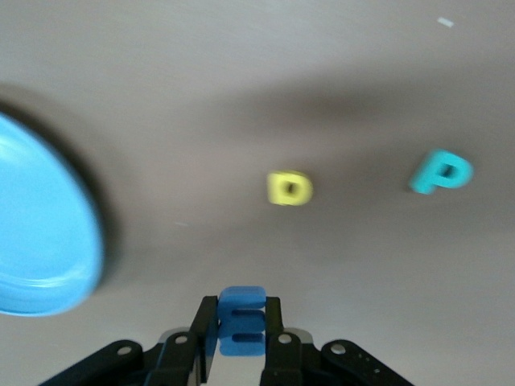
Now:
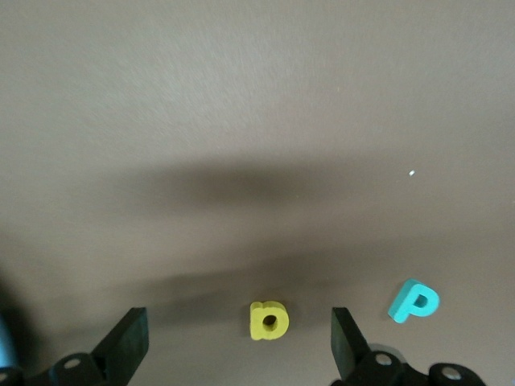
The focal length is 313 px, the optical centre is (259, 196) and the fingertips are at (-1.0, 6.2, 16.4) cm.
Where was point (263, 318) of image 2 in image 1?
[284, 185]
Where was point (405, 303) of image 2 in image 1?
[429, 174]
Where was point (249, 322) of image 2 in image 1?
[268, 186]
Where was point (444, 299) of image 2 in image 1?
[479, 170]
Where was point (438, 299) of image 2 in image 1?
[471, 169]
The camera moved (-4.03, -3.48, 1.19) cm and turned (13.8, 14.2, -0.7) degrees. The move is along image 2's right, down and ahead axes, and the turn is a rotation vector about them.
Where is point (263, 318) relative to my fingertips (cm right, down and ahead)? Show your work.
Same point in image 1: (284, 185)
Lens distortion: small
Corrected for the turn = (284, 185) rotated by (-13.8, -14.2, 0.7) degrees = (205, 262)
Shift in x = 205 - 263 = -58 px
Pixels from centre = 205 - 259 = -54 px
Depth = (focal length * move right - pixels from centre * move ahead) / shift = (313 * (-4.03) - (-54) * 1.19) / (-58) = (-1261.39 - (-64.26)) / (-58) = -1197.13 / (-58) = 20.6 cm
Right of the camera = (x - centre x) * depth / focal length = (263 - 259) * 20.6 / 313 = 0.3 cm
Down from the camera = (y - centre y) * depth / focal length = (318 - 196) * 20.6 / 313 = 8.0 cm
From the fingertips = (right, down, depth) - fingertips = (0.3, 8.0, 20.6) - (-1.0, 6.2, 16.4) = (1.3, 1.8, 4.2) cm
Between the fingers? no
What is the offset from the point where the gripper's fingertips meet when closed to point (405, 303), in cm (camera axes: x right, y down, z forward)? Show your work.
Same point in image 1: (429, 174)
Lens distortion: small
Corrected for the turn = (429, 174) rotated by (-13.8, -14.2, 0.7) degrees = (340, 250)
Shift in x = 340 - 405 = -65 px
Pixels from centre = 340 - 259 = 81 px
Depth = (focal length * move right - pixels from centre * move ahead) / shift = (313 * (-4.03) - 81 * 1.19) / (-65) = (-1261.39 - 96.39) / (-65) = -1357.78 / (-65) = 20.9 cm
Right of the camera = (x - centre x) * depth / focal length = (405 - 259) * 20.9 / 313 = 9.7 cm
Down from the camera = (y - centre y) * depth / focal length = (303 - 196) * 20.9 / 313 = 7.1 cm
From the fingertips = (right, down, depth) - fingertips = (9.7, 7.1, 20.9) - (-1.0, 6.2, 16.4) = (10.7, 0.9, 4.5) cm
Between the fingers? no
